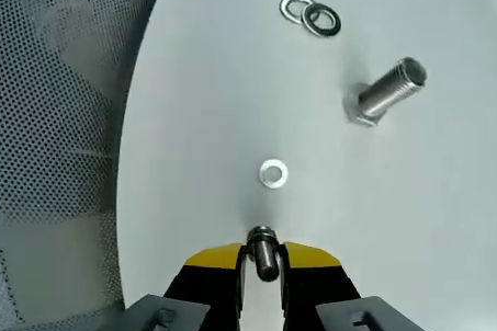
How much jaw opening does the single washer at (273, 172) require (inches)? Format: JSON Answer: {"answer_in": 0.8}
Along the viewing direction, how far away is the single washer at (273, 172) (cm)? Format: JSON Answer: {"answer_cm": 15.9}
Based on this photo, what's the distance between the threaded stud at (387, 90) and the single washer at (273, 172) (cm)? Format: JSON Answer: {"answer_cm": 9.3}
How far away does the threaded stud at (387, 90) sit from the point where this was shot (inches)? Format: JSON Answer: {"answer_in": 4.7}
